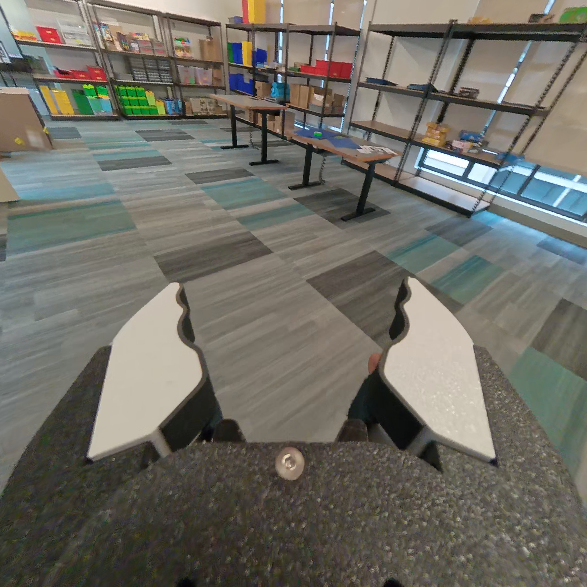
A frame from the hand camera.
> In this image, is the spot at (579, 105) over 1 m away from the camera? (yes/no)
yes
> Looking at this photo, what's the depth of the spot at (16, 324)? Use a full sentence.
The z-distance from the camera to the spot at (16, 324) is 1.49 m.
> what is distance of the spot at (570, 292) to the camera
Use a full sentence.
The picture puts the spot at (570, 292) at a depth of 2.29 m.
